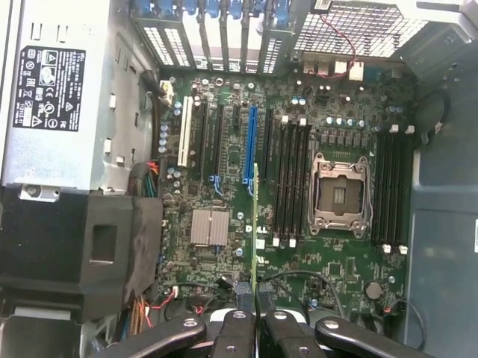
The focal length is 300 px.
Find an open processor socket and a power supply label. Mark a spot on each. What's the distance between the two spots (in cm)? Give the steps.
Open processor socket: at (339, 196), depth ≈ 36.4 cm
Power supply label: at (47, 87), depth ≈ 22.3 cm
Difference in the image plane ≈ 28.6 cm
Depth difference = 36.4 - 22.3 = 14.1 cm
Straight-line distance = √(difference in the image plane² + depth difference²) = √(28.6² + 14.1²) = 31.9 cm
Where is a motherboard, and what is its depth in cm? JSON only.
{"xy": [313, 261], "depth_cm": 36.4}
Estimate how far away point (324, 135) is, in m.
0.366
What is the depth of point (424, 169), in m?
0.351
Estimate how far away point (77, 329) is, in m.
0.226
